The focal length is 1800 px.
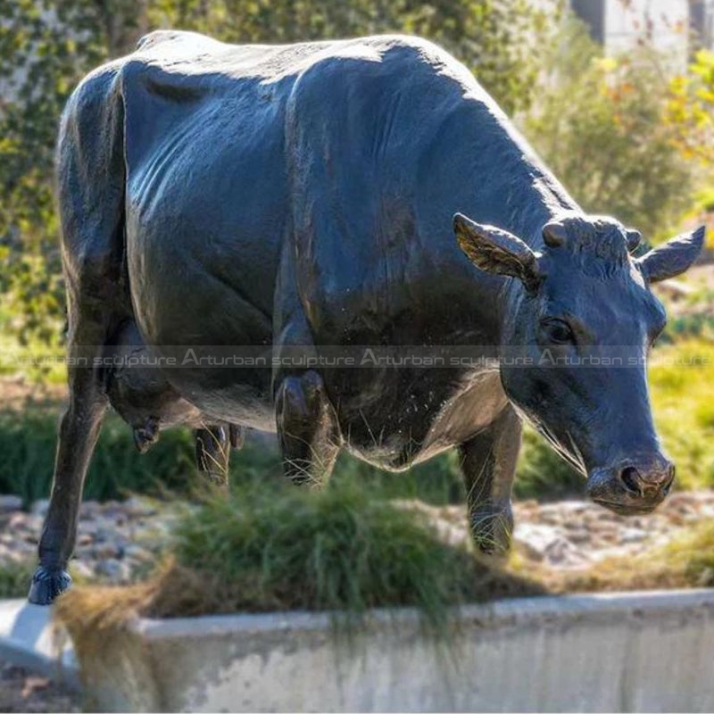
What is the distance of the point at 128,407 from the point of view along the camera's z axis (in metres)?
3.88

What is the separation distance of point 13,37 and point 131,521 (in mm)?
3876

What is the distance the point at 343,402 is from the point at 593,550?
8.73 metres

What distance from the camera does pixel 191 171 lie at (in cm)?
359

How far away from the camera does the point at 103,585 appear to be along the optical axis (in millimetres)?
10070

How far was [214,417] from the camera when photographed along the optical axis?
12.3 ft

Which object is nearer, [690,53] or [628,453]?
[628,453]

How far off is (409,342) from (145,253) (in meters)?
0.64

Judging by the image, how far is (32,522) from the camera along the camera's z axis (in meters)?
12.4

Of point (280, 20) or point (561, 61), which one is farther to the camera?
point (561, 61)

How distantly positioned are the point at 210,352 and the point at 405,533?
600 centimetres

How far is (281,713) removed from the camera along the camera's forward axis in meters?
9.11

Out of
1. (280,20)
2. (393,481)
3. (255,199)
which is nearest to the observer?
(255,199)

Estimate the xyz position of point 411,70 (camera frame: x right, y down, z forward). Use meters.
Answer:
(0.11, -0.55, 3.47)

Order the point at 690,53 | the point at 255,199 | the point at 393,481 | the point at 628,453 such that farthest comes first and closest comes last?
1. the point at 690,53
2. the point at 393,481
3. the point at 255,199
4. the point at 628,453

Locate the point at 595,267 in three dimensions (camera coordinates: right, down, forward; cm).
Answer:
(39, -15, 297)

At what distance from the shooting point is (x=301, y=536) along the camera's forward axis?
368 inches

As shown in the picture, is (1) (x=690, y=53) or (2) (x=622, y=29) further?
(2) (x=622, y=29)

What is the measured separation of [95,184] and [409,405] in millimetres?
1101

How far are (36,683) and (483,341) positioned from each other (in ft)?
24.2

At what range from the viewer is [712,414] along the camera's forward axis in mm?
13977

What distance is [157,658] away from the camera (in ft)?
29.6

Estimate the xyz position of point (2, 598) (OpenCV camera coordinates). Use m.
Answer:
(-2.20, 1.50, 11.17)
